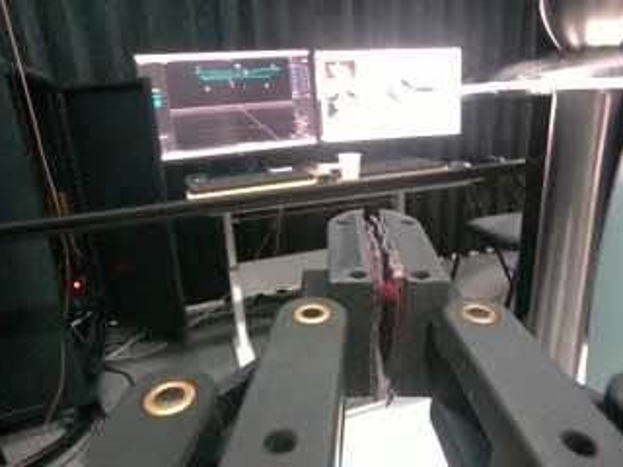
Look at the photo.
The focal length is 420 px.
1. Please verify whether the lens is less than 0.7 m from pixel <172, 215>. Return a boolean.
False
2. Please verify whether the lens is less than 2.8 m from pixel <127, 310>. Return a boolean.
True
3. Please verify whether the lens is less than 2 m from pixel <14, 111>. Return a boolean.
True
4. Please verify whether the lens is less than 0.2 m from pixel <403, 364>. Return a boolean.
True
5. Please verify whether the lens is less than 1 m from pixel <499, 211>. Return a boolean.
False
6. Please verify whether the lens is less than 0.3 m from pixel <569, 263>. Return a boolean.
True
